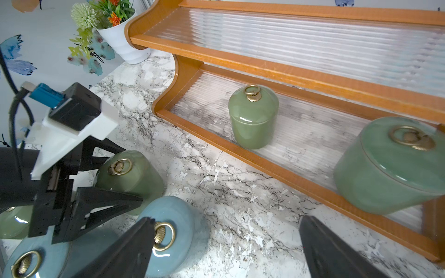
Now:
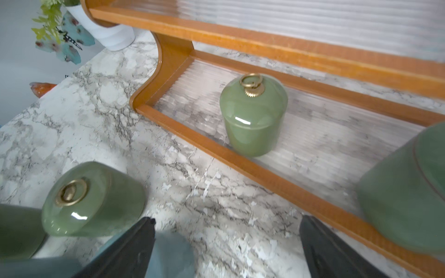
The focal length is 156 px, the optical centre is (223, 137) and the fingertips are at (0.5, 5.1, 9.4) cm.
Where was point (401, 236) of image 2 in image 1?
[361, 200]
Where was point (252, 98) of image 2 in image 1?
[253, 103]
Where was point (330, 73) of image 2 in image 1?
[300, 86]
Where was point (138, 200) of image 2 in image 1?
[159, 186]
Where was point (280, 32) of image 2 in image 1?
[271, 58]
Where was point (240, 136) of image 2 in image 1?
[243, 133]
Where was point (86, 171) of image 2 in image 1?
[129, 155]
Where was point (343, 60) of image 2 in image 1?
[305, 78]
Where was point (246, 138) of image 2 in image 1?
[248, 134]
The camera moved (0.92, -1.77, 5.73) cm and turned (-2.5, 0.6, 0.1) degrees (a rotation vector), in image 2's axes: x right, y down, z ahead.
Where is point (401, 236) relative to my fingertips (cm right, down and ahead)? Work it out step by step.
Same point in image 1: (361, 200)
Lens distortion: small
Without the rotation = (361, 200) rotated by (2.5, -0.6, -0.1) degrees = (356, 191)
Shift in x = 356 − 401 = -45 px
Pixels from centre = 356 − 223 = 133 px
Depth = (focal length × move right − pixels from centre × move ahead) ÷ shift = (156 × 0.92 − 133 × 5.73) ÷ (-45) = (143.52 − 762.09) ÷ (-45) = -618.57 ÷ (-45) = 13.7 cm
Right of the camera ≈ 15.7 cm
Down from the camera ≈ 8.1 cm
Offset = (right, down, depth) − fingertips = (15.7, 8.1, 13.7) − (0.5, 5.1, 9.4) = (15.2, 3.0, 4.3) cm
Between the fingers? no
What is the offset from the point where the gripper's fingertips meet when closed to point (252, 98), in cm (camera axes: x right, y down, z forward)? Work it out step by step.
Same point in image 1: (253, 103)
Lens distortion: small
Without the rotation = (253, 103) rotated by (2.5, -0.6, -0.1) degrees = (252, 96)
Shift in y = 96 − 98 = -2 px, too small to triangulate
Depth ≈ 15.8 cm
Right of the camera ≈ 3.0 cm
Down from the camera ≈ -3.7 cm
Offset = (right, down, depth) − fingertips = (3.0, -3.7, 15.8) − (0.5, 5.1, 9.4) = (2.5, -8.8, 6.4) cm
Between the fingers? no
